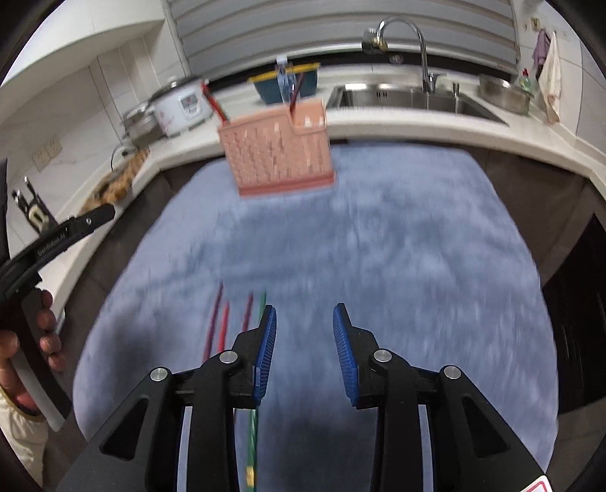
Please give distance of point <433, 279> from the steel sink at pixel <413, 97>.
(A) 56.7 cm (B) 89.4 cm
B

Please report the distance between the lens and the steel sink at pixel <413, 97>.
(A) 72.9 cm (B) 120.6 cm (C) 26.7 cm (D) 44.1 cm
A

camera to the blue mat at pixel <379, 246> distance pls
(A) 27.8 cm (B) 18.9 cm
A

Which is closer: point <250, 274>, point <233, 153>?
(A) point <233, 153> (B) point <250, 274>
B

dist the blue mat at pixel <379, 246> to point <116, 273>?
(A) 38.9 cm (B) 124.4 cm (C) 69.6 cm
C

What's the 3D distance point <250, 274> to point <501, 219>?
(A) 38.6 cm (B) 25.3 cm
A

